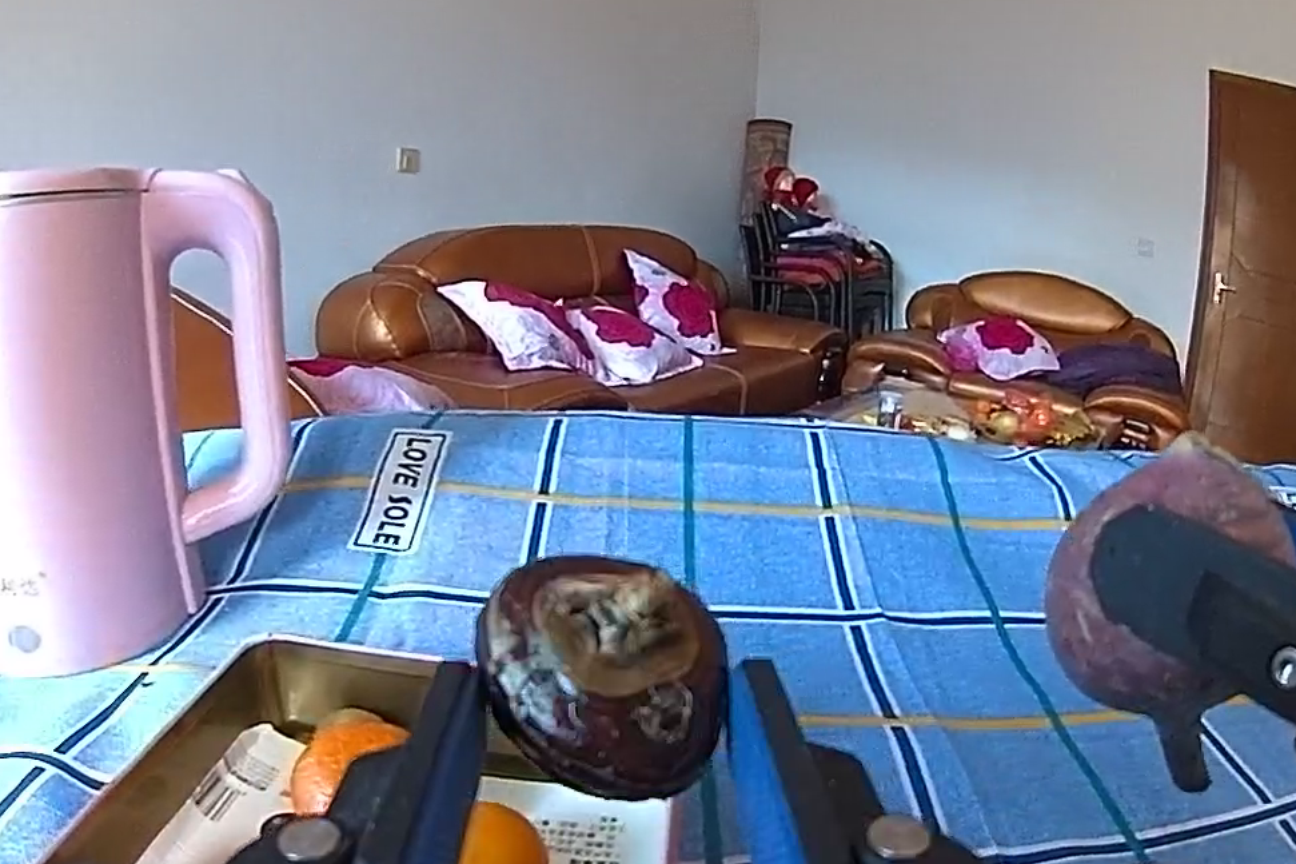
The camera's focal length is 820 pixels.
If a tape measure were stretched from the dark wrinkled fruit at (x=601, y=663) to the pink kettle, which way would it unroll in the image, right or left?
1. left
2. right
1.
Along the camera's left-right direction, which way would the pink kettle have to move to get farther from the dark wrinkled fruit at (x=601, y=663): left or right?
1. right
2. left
2.
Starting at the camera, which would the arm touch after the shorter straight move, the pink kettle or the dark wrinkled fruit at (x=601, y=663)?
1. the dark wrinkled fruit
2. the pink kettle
1.
